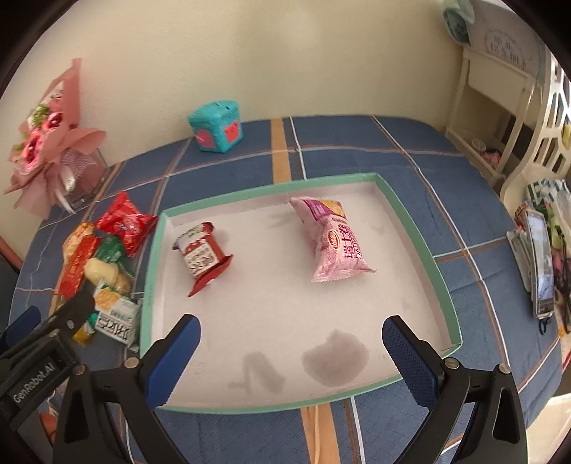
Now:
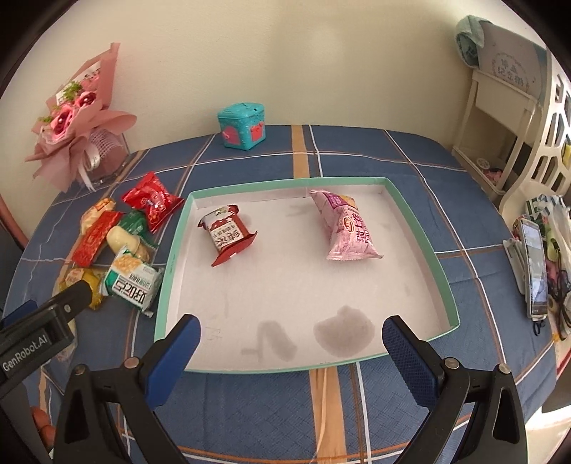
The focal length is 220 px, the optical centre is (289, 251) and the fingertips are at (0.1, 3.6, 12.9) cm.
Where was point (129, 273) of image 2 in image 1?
[110, 309]
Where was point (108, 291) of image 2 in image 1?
[93, 328]
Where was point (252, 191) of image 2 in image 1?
[228, 203]
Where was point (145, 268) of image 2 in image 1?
[124, 302]
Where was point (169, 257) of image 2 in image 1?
[146, 289]
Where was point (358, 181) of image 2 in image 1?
[345, 180]
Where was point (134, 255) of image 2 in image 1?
[113, 288]
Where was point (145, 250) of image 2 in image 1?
[124, 279]
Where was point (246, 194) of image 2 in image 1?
[222, 207]
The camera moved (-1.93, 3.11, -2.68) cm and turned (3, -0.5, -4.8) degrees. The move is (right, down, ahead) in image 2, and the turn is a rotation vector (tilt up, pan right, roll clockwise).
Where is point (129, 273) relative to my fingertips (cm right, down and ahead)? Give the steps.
Same point in image 1: (110, 309)
Lens distortion: too large to triangulate
Estimated depth ≈ 20.1 cm
Right of the camera ≈ -18.2 cm
Down from the camera ≈ 2.5 cm
Offset = (right, down, depth) - fingertips = (-18.2, 2.5, 20.1) - (0.1, 3.6, 12.9) = (-18.3, -1.1, 7.2) cm
Is that point where the fingertips would close? no
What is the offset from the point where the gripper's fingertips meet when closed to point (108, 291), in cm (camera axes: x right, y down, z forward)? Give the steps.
Same point in image 1: (93, 328)
Lens distortion: too large to triangulate
Estimated depth ≈ 18.3 cm
Right of the camera ≈ -20.5 cm
Down from the camera ≈ 4.5 cm
Offset = (right, down, depth) - fingertips = (-20.5, 4.5, 18.3) - (0.1, 3.6, 12.9) = (-20.6, 0.9, 5.4) cm
Is that point where the fingertips would close? no
